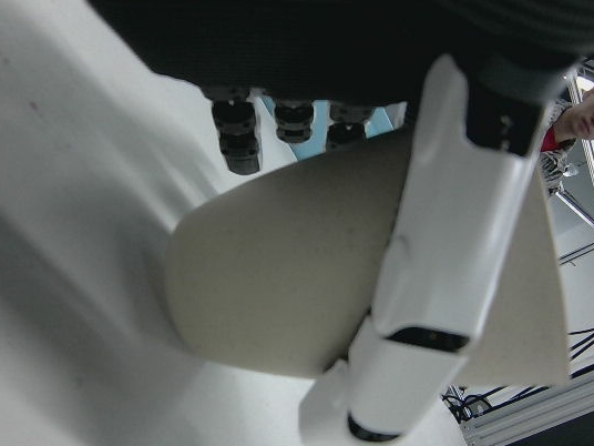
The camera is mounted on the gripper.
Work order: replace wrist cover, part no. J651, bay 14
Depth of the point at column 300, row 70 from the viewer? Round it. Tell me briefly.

Around 9cm.

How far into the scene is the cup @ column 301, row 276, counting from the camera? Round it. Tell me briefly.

Looks like 12cm.

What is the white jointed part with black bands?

It looks like a finger of the robot's gripper.

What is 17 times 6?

102

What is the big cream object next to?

The white gripper finger

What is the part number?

J651

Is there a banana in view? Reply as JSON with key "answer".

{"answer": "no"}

